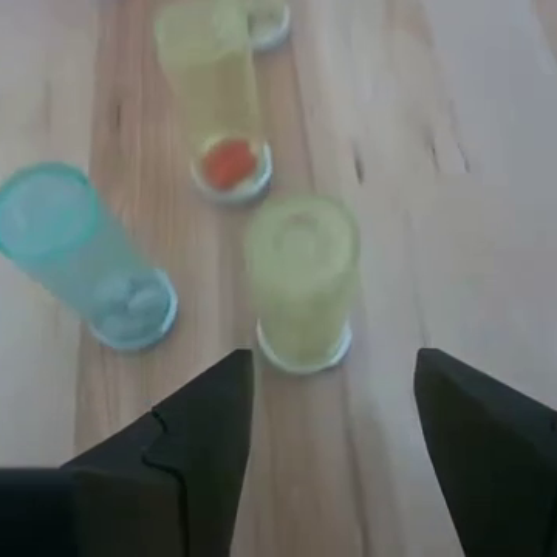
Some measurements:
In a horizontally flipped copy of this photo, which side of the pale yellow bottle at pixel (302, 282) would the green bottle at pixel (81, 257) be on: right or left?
right
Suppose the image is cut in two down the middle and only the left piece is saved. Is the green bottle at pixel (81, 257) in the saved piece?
yes
